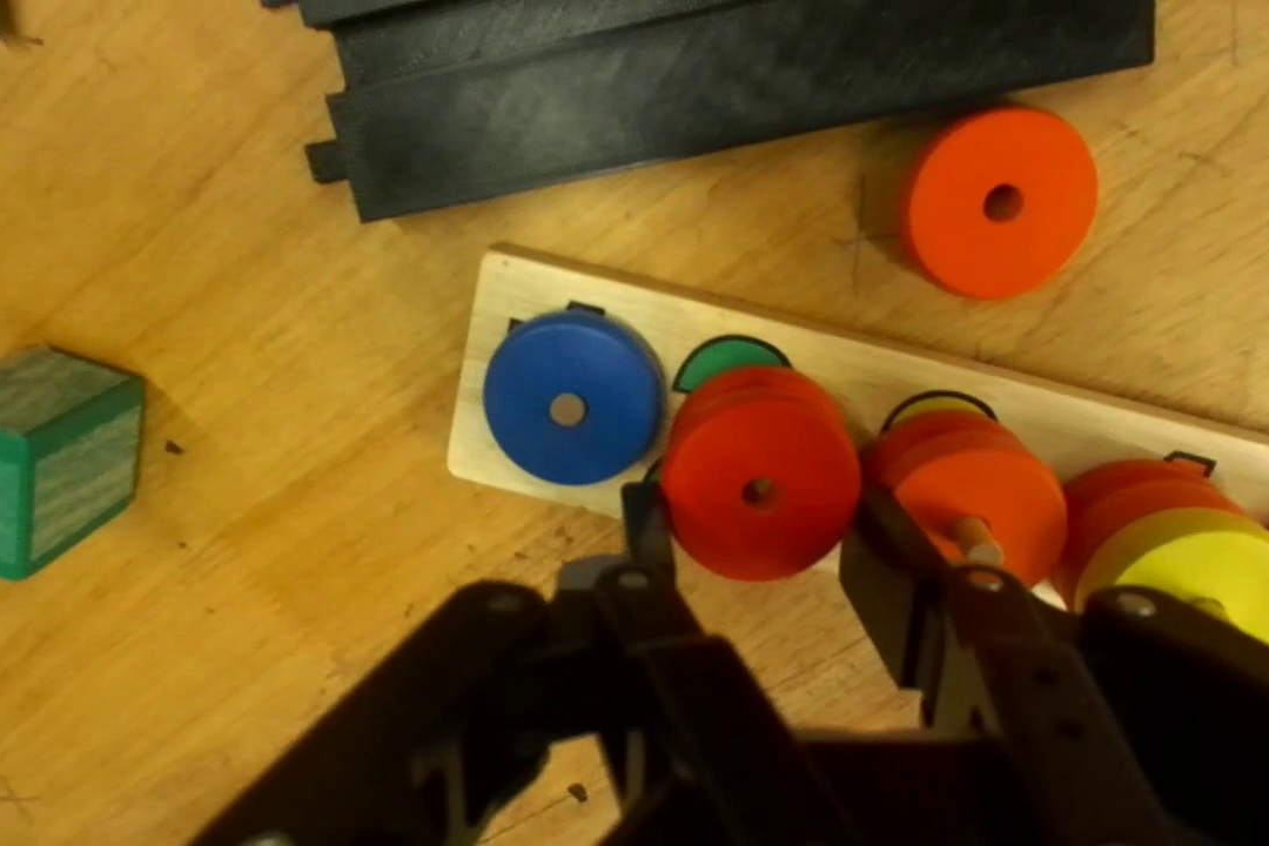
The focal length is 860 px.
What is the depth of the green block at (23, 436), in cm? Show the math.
Actual span ~ 5.2 cm
Endpoints: (23, 350), (23, 578)
Apparent span = 578 - 350 = 228 px
Depth = focal length * actual span / apparent span = 860 * 5.2 / 228 = 19.6 cm
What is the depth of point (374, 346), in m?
0.20
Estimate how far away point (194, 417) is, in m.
0.21
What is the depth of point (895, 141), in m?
0.18
